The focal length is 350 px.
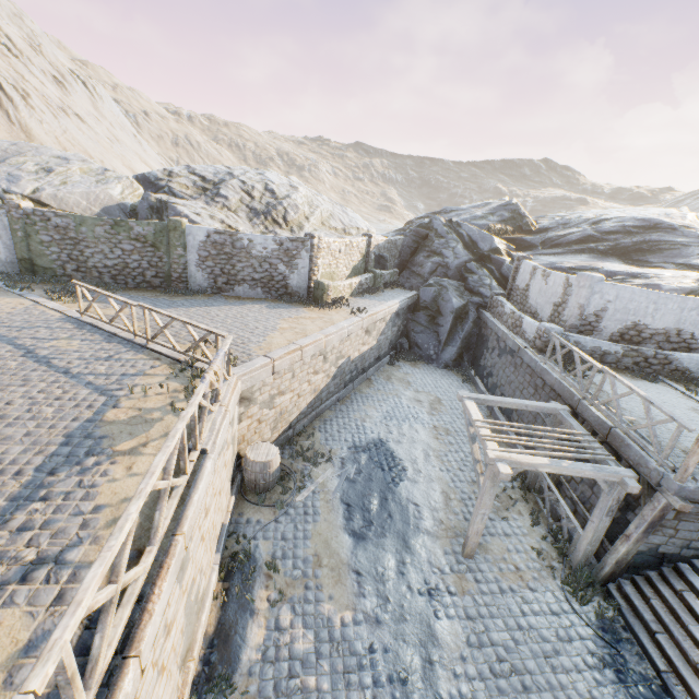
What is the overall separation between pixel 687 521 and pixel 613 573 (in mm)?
2020

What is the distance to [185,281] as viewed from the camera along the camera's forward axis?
1612 cm

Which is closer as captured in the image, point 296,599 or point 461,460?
point 296,599

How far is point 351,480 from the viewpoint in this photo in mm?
10844

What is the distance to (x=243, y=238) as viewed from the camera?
15.9m

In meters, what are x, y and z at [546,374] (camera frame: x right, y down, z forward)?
(6.97, 0.87, 12.36)

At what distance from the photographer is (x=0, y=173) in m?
16.1

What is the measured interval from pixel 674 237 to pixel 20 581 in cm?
3311

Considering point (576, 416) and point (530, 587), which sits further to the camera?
point (576, 416)

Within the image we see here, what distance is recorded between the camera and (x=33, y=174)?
1670cm

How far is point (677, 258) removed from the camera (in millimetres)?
21703

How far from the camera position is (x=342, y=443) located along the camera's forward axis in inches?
491

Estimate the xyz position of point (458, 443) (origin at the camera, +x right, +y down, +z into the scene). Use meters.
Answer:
(4.12, 3.58, 13.25)

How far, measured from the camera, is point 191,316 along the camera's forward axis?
43.9 feet

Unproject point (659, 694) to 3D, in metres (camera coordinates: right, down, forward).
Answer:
(5.81, 6.46, 6.55)

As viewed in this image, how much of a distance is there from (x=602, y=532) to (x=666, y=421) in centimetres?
296

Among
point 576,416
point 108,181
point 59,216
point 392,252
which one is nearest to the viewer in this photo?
point 576,416

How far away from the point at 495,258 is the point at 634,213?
46.5 feet

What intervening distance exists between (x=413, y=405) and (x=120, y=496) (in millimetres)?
12028

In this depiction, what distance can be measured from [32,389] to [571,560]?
13419mm

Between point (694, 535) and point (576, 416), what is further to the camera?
point (576, 416)

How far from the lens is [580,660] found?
6.93 metres

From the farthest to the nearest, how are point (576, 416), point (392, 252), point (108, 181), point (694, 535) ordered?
1. point (392, 252)
2. point (108, 181)
3. point (576, 416)
4. point (694, 535)
